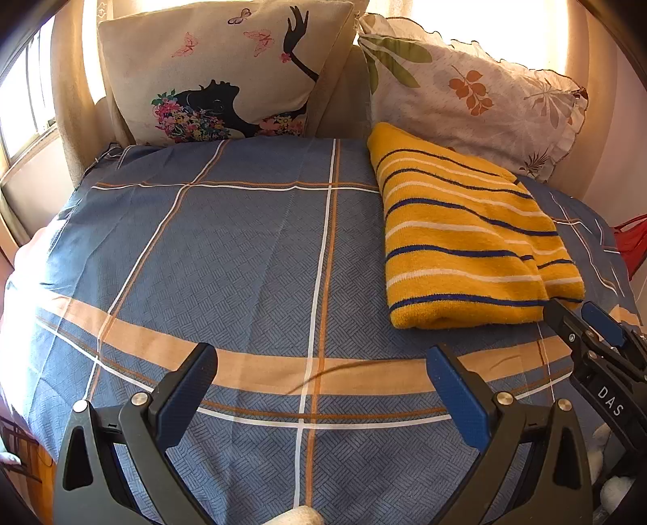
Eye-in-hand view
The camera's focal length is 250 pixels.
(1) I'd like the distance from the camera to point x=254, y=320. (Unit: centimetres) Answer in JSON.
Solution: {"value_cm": 16.9}
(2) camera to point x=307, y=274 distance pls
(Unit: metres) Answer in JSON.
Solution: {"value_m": 0.195}
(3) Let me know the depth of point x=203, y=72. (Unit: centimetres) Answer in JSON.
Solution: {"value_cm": 22.1}
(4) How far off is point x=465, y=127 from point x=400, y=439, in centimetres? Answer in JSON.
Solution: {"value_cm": 44.0}
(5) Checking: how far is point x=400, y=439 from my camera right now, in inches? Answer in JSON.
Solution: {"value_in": 4.7}
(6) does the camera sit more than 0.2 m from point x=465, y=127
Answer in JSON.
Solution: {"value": true}
